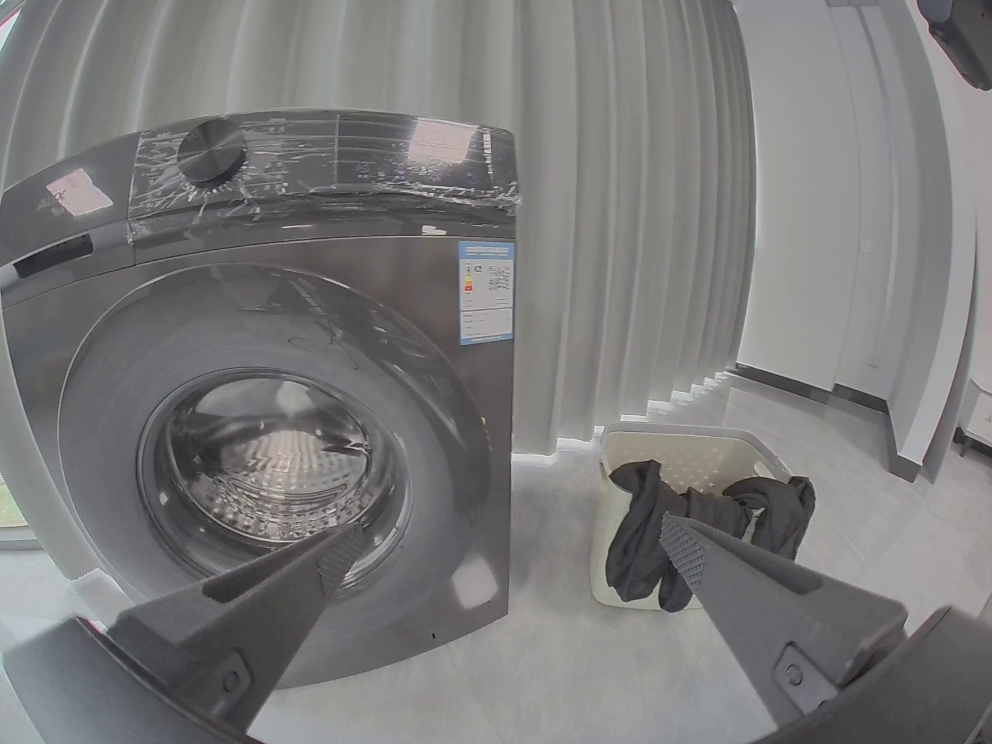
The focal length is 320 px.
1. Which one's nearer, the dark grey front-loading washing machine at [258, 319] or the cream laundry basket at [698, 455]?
The dark grey front-loading washing machine
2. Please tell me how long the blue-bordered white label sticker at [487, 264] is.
Approximately 10.8 cm
